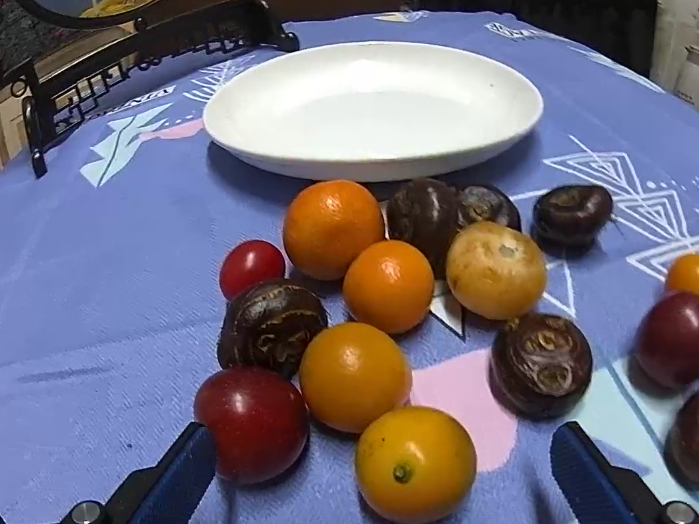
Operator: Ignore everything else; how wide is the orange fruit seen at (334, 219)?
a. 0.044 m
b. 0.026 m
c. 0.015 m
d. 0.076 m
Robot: a
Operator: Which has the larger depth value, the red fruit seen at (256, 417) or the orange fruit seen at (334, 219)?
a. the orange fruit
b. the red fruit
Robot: a
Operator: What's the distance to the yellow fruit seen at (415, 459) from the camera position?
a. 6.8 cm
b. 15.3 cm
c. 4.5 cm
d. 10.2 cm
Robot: d
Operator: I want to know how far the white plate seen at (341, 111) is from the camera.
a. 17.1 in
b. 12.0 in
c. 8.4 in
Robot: b
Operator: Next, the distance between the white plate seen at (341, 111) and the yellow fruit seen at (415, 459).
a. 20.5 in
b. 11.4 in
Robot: b
